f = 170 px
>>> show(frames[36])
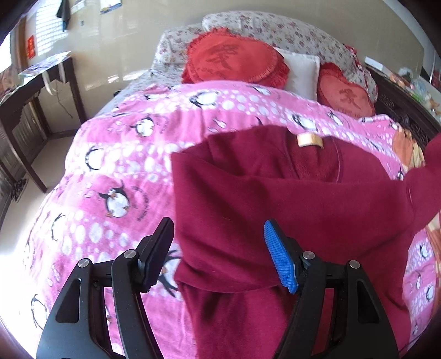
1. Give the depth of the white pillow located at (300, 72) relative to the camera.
Around 55 cm
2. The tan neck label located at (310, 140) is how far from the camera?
Around 22 cm
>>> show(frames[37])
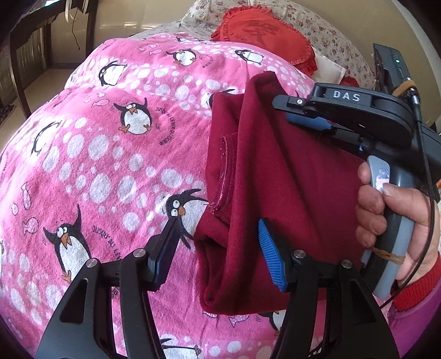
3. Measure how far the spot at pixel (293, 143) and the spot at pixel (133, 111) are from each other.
Around 18 cm
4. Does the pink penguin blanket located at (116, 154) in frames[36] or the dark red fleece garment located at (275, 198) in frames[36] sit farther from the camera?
The pink penguin blanket
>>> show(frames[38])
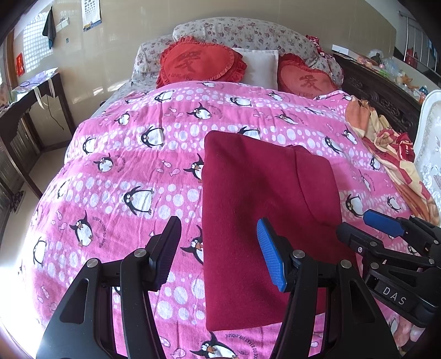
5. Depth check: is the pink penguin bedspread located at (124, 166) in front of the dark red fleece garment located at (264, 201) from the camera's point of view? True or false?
False
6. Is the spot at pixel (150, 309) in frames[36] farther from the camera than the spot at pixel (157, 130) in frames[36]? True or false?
False
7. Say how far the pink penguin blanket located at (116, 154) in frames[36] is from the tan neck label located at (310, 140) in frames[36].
Around 30 cm
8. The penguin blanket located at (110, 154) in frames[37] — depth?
Around 12 cm
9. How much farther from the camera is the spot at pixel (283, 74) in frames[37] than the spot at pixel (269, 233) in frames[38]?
14 cm
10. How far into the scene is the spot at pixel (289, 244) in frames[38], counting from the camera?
Around 8 cm
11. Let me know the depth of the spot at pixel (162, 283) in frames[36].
Around 15 cm
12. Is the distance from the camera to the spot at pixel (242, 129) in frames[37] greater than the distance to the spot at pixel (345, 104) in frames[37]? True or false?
True
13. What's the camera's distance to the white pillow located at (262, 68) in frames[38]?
Around 68 cm
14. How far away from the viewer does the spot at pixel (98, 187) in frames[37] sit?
Around 11 cm
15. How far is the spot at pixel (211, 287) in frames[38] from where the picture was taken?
Around 14 cm
